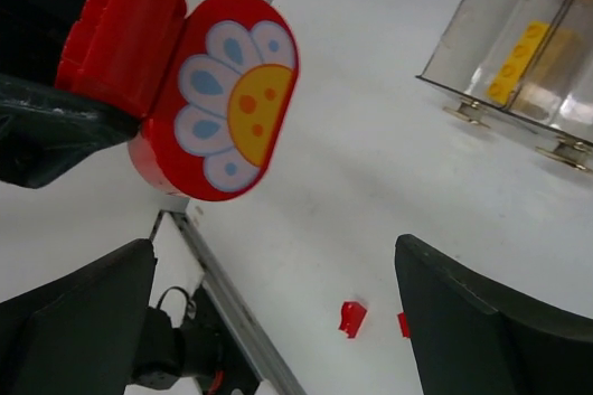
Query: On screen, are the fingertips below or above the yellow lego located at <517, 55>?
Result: below
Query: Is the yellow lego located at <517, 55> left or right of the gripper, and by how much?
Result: 0.178 metres right
